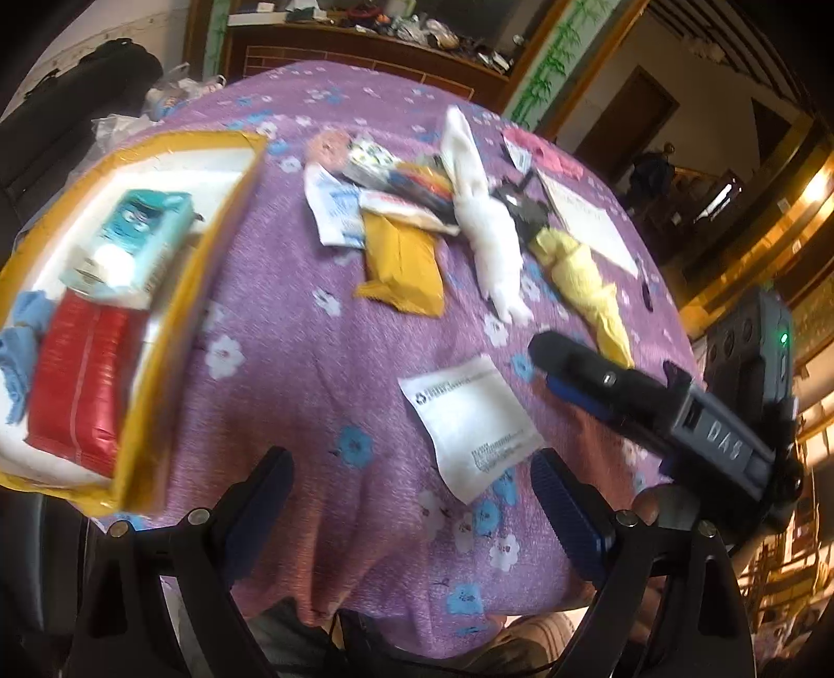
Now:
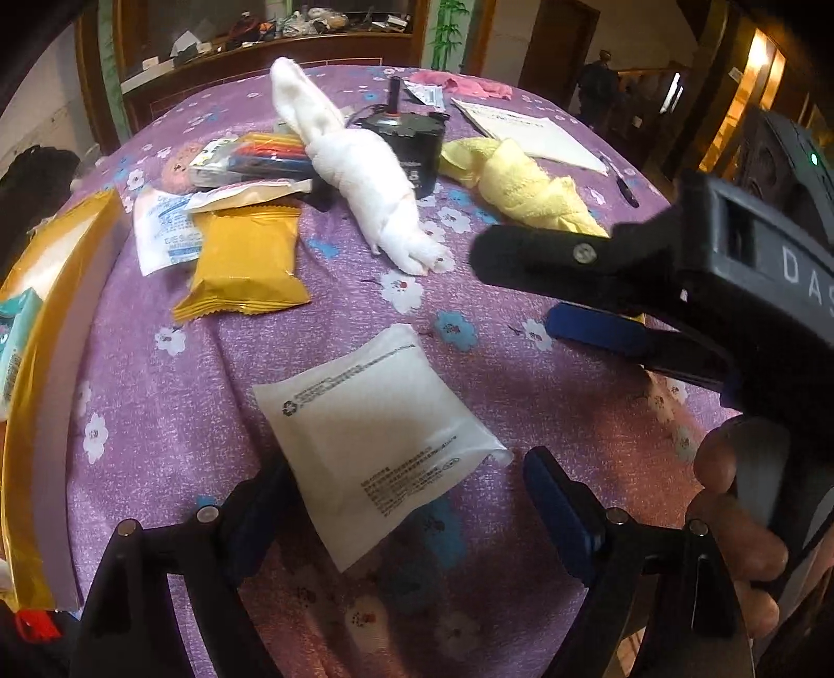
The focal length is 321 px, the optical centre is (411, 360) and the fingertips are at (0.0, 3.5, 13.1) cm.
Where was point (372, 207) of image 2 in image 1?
[495, 267]
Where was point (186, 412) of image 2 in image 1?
[342, 361]
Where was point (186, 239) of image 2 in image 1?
[355, 228]
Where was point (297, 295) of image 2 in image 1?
[438, 310]
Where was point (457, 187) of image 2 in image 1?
[535, 262]
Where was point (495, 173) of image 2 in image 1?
[570, 268]
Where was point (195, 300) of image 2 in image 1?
[376, 286]
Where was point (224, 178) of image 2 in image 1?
[373, 182]
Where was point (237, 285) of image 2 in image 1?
[409, 288]
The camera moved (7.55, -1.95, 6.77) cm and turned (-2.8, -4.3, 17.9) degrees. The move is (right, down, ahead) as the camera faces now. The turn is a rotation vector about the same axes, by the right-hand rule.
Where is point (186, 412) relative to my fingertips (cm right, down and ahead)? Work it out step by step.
Match in image 1: (342, 361)
Lens distortion: too large to triangulate
Estimated depth ≈ 11.6 cm
Right of the camera ≈ -10.0 cm
Down from the camera ≈ 2.3 cm
Offset = (right, down, depth) - fingertips = (-10.0, 2.3, 11.6) - (0.0, 3.5, 13.1) = (-10.0, -1.2, -1.5) cm
Between the fingers? no
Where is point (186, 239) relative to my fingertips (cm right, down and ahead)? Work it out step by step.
Match in image 1: (355, 228)
Lens distortion: too large to triangulate
Estimated depth ≈ 13.9 cm
Right of the camera ≈ -12.8 cm
Down from the camera ≈ -6.8 cm
Offset = (right, down, depth) - fingertips = (-12.8, -6.8, 13.9) - (0.0, 3.5, 13.1) = (-12.8, -10.3, 0.8) cm
Between the fingers? no
